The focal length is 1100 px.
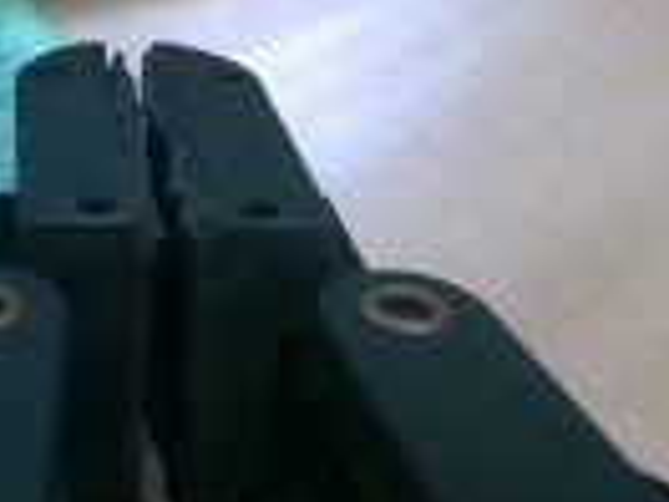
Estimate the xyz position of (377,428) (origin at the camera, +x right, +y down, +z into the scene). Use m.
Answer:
(0.002, 0.010, 0.067)

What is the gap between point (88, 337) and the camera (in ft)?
0.259

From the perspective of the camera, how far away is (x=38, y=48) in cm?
10.6

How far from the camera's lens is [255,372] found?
81 mm

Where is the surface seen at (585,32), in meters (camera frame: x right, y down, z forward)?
(0.028, -0.026, 0.137)

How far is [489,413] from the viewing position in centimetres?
6.8

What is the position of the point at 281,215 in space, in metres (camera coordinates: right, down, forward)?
(-0.004, -0.003, 0.079)

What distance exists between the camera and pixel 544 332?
0.405ft

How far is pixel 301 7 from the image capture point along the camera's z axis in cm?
12.8

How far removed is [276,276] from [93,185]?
0.60 inches

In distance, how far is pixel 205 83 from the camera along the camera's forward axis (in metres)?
0.097

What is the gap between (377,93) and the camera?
12.7 centimetres

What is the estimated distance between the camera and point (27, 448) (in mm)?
59

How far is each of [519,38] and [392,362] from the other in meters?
0.073
